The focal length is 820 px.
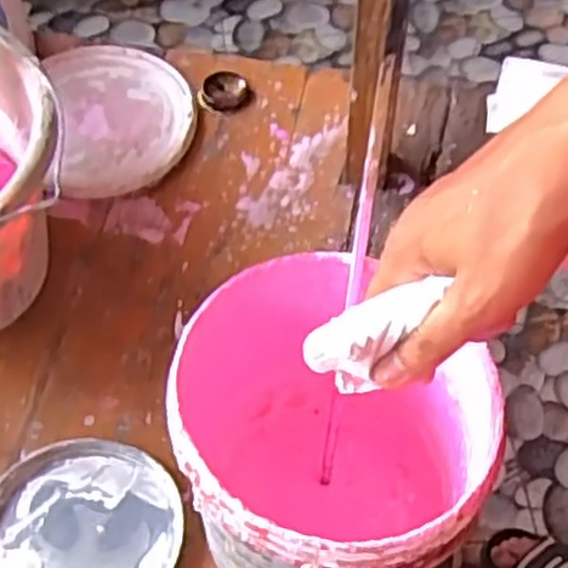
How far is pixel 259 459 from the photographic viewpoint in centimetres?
59.9

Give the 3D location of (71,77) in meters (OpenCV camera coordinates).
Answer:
(-0.208, -0.196, 0.845)

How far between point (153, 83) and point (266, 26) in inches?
49.15

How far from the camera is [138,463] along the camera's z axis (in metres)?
0.609

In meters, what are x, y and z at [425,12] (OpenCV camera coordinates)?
(0.327, -0.615, 2.057)

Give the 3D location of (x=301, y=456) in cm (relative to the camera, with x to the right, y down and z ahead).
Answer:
(1.3, 13.0, 60.4)

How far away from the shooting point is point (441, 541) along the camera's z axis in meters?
0.394

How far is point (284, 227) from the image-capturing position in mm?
737

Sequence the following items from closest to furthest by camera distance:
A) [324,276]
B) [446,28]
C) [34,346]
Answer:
[324,276]
[34,346]
[446,28]

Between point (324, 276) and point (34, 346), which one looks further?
point (34, 346)

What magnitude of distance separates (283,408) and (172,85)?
1.193 ft

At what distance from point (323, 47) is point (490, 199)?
1741mm

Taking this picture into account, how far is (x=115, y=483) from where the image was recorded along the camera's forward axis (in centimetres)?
60.1

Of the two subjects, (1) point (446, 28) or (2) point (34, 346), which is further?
(1) point (446, 28)

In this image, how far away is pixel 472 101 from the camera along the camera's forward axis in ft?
2.642

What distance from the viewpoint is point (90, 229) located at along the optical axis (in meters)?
0.738

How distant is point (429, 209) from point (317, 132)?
1.504ft

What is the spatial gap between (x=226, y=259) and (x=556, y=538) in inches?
33.71

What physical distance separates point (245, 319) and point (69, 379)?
23.6 cm

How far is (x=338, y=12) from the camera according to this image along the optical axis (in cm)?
206.7

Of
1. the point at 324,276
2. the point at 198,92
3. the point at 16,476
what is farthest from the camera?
the point at 198,92

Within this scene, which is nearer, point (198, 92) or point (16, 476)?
point (16, 476)

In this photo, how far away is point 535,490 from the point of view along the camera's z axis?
1337mm
